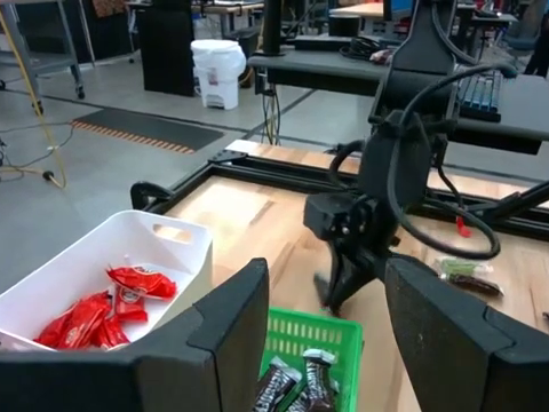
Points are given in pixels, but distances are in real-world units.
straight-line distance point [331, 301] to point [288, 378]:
11.5cm
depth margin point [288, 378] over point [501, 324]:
26.7cm
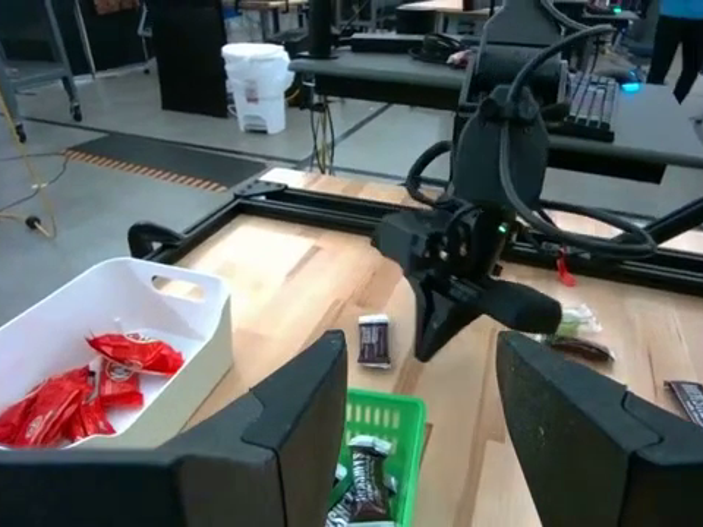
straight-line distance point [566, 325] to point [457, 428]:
17.9cm
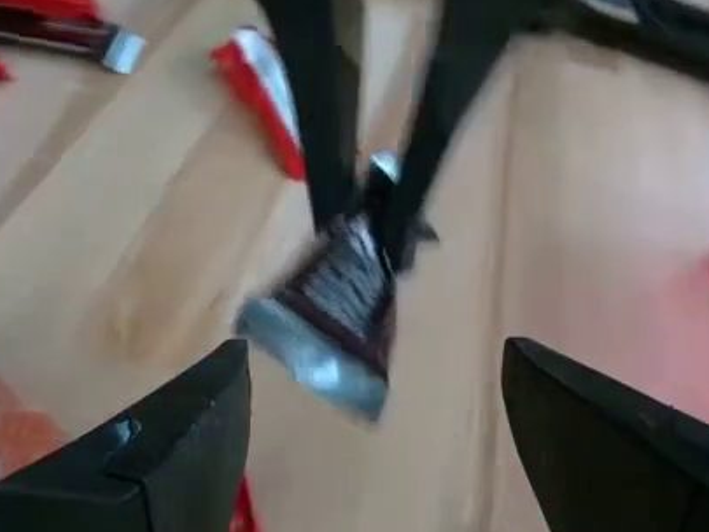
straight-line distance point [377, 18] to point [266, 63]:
11.4cm
